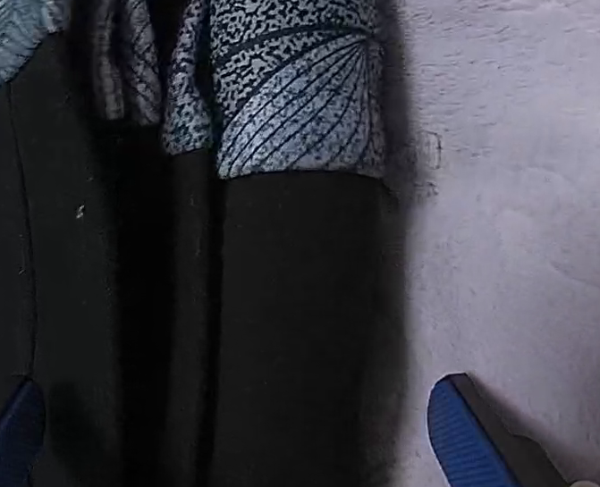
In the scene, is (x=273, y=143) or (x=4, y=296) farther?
(x=4, y=296)

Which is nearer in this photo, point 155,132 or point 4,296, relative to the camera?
point 155,132

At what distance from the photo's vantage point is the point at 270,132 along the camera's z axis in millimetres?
105

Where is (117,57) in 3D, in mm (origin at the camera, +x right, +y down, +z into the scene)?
(-37, -39, 104)

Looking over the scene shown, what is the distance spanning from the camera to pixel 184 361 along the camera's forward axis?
0.344 feet

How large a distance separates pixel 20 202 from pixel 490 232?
0.363 ft

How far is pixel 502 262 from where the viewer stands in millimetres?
108

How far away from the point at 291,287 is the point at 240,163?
0.085 ft

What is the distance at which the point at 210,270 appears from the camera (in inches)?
4.16

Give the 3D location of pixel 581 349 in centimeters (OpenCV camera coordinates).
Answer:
(5.6, 2.1, 9.6)

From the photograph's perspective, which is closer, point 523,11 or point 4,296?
point 523,11

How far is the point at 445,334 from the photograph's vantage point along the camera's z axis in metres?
0.116

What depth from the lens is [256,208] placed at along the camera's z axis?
0.106 meters

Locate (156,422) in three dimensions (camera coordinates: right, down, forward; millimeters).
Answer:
(-29, 37, 106)

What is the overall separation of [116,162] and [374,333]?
2.74 inches

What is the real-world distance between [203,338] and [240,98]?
1.91 inches

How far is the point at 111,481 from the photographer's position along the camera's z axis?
0.338 ft

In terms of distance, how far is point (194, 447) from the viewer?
10.3 cm

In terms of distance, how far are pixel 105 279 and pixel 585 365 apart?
96mm

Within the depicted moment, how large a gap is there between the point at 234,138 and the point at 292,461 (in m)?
0.065

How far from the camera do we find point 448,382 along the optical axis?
0.108m
